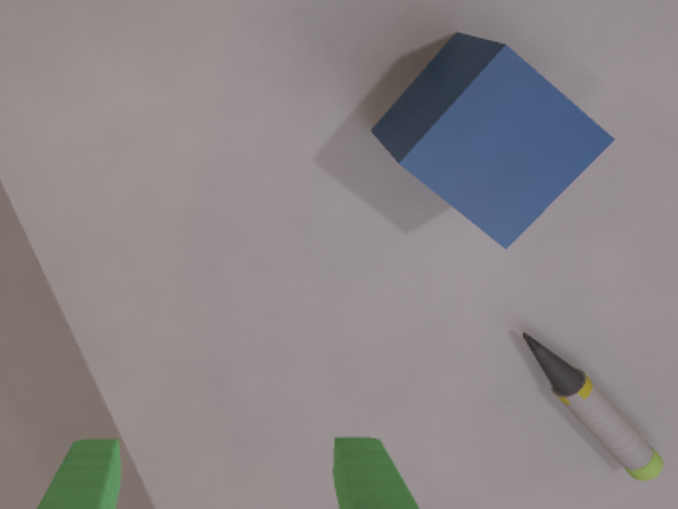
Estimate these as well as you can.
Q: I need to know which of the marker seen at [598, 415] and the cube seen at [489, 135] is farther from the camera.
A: The marker.
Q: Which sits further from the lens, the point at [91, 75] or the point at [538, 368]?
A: The point at [538, 368].
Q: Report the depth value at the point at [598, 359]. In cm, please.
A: ~34.1 centimeters.
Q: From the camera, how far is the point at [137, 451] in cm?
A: ~32.8 centimeters.
